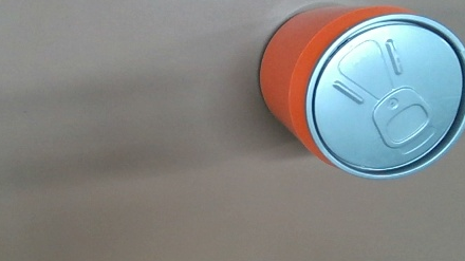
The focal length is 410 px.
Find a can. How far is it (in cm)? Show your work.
Position in the image: (371, 85)
Opposite edges: (367, 6), (367, 176)
Apparent span = 176 - 6 = 170 px
Actual span: about 17.0 cm
Distance = focal length * actual span / apparent span = 410 * 17.0 / 170 = 41.0 cm
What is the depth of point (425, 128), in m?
0.41
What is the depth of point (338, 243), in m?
0.67
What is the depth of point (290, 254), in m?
0.67
